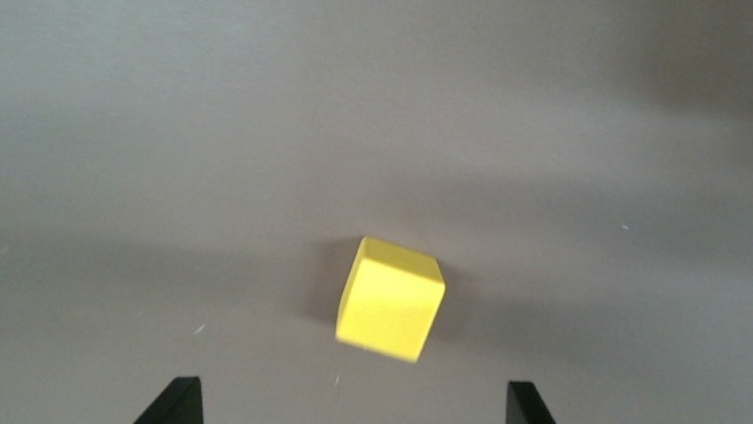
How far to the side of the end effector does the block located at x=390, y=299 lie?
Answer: right by 10 mm
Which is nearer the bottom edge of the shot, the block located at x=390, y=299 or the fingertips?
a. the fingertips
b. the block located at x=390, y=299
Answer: a
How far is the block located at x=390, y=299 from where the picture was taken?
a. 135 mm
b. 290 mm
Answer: b
